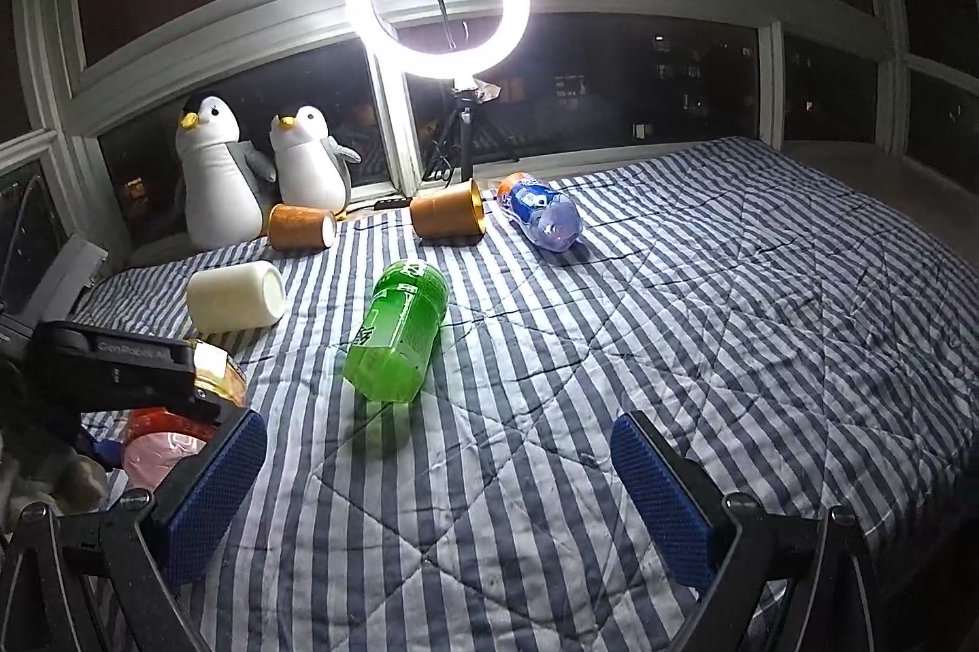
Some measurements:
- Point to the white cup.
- (235,296)
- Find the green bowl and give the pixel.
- Can't see any green bowl.
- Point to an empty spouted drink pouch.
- No empty spouted drink pouch in this image.
